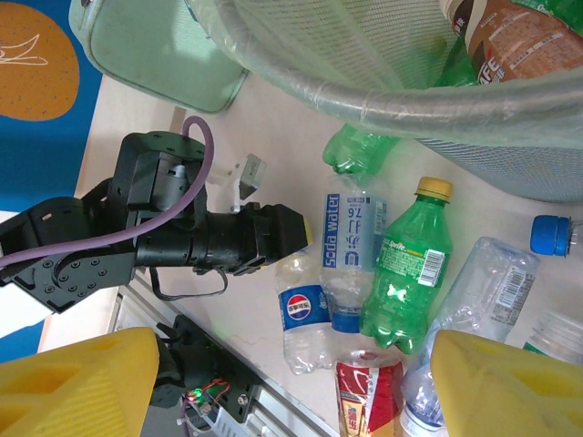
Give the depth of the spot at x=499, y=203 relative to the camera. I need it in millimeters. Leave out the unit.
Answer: 320
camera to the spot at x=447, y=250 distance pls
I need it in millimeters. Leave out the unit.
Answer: 311
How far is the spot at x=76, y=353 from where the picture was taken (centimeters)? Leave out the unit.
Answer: 7.5
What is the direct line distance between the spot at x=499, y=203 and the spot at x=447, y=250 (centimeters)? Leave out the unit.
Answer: 6.6
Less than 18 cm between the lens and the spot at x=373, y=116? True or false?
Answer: True
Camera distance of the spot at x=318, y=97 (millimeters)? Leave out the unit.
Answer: 105
